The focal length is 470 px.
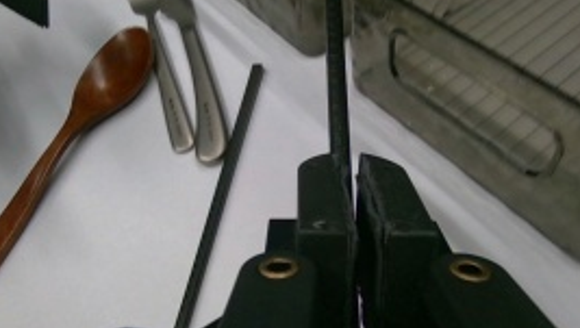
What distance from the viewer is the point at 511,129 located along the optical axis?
228 millimetres

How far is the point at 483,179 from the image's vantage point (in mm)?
211

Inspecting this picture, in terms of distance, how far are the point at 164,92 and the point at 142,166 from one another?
49 millimetres

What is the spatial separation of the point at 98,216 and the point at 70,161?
4.4 cm

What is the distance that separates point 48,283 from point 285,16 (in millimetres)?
186

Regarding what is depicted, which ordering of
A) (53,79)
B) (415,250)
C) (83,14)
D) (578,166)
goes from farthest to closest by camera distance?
(83,14), (53,79), (578,166), (415,250)

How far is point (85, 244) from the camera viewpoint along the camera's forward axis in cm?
23.3

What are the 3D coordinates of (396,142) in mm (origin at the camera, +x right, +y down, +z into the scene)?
(54, -11, 237)

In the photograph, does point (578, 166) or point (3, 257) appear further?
point (3, 257)

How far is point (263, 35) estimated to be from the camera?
29.7 centimetres

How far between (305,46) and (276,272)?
228 mm

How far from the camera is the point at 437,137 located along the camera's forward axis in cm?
22.2

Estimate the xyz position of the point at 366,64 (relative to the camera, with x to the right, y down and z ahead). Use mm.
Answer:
(38, -50, 236)

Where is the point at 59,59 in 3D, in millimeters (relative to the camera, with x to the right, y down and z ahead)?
(-154, -70, 316)

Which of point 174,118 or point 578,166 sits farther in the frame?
point 174,118

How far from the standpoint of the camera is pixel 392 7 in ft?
0.629

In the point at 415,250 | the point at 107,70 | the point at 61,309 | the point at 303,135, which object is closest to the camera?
the point at 415,250

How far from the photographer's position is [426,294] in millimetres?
65

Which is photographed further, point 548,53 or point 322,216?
point 548,53

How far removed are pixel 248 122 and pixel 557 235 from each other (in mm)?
157

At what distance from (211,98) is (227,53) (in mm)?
44

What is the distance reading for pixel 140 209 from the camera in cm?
23.9

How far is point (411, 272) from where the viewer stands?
0.070 metres
